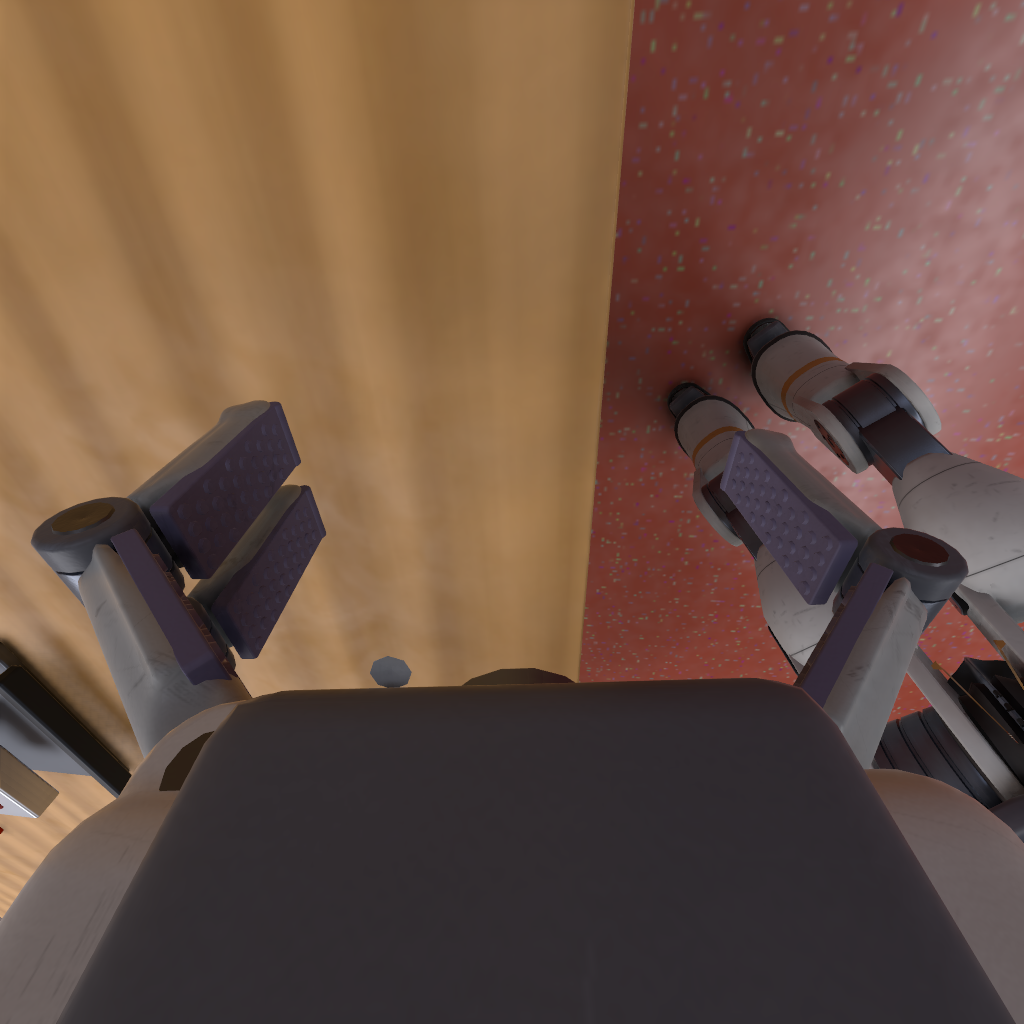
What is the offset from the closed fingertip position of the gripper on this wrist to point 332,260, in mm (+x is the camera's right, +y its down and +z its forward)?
(-57, -65, 10)

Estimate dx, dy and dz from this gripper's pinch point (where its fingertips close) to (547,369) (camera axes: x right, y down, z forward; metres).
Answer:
(0.011, -0.034, 0.022)

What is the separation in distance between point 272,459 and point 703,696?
0.388 feet

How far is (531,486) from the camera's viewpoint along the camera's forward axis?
0.181m

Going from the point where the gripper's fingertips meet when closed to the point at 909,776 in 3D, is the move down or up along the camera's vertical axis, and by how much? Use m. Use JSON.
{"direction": "down", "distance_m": 0.037}

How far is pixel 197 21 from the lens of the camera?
0.114 meters

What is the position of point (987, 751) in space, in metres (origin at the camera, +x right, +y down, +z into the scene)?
(0.358, 0.181, 0.346)

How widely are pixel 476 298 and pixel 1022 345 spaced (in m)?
1.165

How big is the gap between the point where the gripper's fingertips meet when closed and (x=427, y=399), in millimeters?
53

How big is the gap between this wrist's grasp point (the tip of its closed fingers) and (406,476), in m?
0.068

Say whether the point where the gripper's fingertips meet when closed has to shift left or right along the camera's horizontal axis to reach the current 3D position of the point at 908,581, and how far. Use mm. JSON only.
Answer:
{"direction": "right", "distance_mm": 68}

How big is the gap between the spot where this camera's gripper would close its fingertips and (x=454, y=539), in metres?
0.078

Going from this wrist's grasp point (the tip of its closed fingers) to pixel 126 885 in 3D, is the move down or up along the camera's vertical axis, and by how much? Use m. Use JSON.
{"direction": "down", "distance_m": 0.041}

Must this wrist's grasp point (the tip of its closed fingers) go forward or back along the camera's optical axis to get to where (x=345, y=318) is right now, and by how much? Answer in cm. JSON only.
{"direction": "forward", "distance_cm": 2.0}

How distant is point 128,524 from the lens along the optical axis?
0.255 feet

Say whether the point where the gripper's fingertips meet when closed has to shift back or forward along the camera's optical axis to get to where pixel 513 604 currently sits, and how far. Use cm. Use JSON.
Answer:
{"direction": "forward", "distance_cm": 8.8}

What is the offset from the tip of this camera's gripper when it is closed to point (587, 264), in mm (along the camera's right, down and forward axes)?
(21, -60, 3)

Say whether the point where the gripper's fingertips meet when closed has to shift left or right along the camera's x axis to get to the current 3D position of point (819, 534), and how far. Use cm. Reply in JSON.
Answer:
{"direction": "right", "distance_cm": 6.2}

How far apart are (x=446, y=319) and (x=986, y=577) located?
1.608ft

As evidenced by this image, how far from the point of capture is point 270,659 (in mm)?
267
